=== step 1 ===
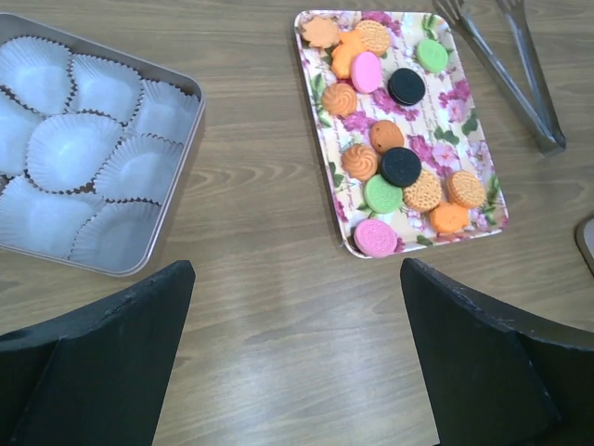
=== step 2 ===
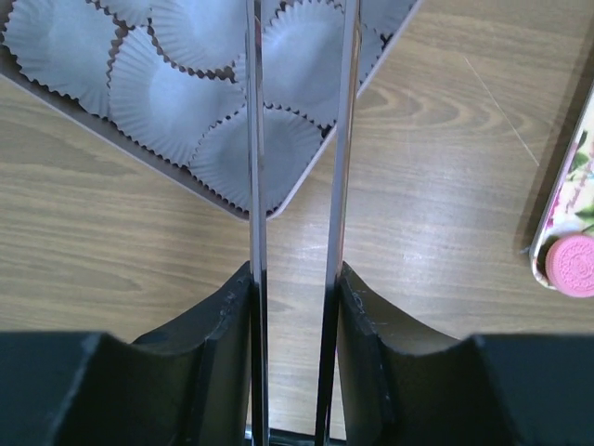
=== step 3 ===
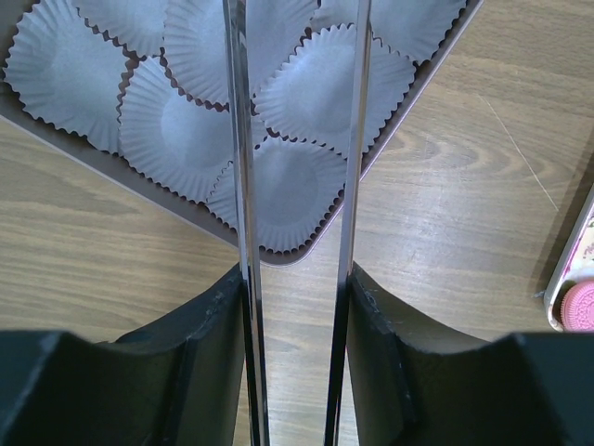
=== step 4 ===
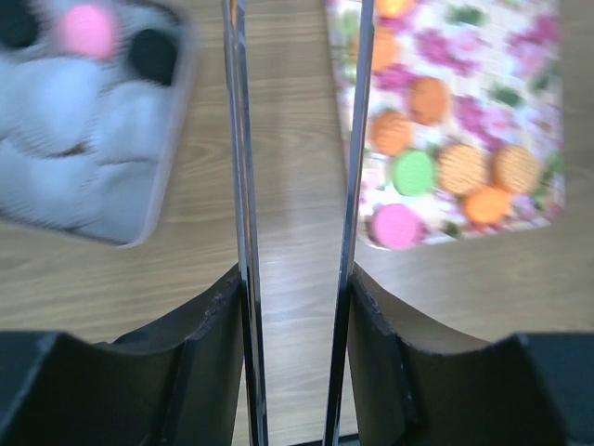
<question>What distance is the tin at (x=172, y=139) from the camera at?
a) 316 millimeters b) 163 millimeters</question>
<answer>a</answer>
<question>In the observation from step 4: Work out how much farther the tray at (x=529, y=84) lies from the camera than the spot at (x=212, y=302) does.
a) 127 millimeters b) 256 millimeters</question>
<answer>b</answer>
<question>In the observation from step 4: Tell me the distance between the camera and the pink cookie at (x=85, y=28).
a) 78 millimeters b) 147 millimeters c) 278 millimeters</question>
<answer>c</answer>
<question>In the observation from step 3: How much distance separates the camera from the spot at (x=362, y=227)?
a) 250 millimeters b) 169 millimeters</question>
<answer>a</answer>
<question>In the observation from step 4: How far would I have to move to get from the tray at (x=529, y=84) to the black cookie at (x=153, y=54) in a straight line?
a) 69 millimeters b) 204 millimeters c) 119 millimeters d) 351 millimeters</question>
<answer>d</answer>
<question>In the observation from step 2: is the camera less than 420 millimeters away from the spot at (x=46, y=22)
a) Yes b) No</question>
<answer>a</answer>
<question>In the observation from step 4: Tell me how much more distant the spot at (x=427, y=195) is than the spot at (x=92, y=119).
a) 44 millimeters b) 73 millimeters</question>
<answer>b</answer>
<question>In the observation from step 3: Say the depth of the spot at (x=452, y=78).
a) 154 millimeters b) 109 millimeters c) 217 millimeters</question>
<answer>c</answer>
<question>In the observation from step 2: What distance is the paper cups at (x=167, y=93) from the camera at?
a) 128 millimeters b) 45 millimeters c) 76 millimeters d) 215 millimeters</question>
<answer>d</answer>
